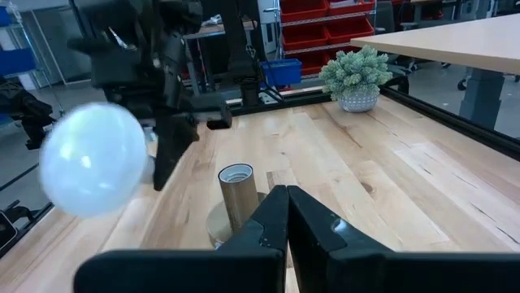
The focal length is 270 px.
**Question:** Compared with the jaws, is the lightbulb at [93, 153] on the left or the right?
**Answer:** My answer: left.

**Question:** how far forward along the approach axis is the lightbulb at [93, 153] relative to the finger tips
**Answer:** 3.4 in forward.

